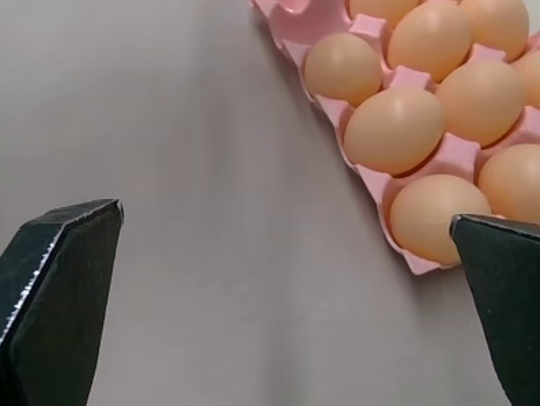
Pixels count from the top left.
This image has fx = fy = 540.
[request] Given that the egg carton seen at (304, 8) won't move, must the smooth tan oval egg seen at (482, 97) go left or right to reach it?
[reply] left
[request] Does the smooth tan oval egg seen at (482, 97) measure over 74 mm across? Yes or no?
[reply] No
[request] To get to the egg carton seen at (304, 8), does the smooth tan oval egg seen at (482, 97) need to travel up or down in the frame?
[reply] up
